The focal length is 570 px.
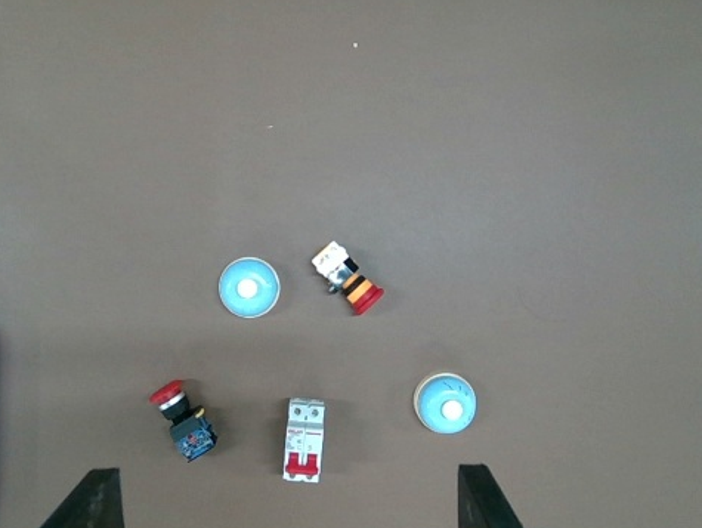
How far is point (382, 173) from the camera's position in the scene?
0.618 meters

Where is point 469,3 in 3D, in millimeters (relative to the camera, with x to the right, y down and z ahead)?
(128, -282, 625)

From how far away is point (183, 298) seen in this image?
0.602m

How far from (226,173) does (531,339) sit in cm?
37.3

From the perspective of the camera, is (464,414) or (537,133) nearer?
(464,414)

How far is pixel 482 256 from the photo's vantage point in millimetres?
623

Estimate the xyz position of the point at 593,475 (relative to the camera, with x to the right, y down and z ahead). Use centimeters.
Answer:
(26.4, 23.0, 62.9)

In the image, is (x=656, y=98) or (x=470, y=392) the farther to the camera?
(x=656, y=98)

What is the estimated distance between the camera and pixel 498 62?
62.7 cm

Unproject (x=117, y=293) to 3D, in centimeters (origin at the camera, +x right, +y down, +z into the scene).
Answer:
(-24.9, 3.1, 59.7)

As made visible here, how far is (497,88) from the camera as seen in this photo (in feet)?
2.054

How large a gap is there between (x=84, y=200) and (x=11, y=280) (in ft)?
0.379

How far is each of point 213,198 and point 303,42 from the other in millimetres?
194

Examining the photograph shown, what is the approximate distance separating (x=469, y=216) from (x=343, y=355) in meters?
0.202

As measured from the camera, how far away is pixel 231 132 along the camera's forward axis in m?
0.608

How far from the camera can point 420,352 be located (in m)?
0.619

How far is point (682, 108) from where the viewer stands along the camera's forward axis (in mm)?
638

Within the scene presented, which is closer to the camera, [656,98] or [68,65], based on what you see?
[68,65]

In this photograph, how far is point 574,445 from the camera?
628 mm

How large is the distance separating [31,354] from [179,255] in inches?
7.45

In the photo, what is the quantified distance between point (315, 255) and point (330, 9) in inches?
10.44
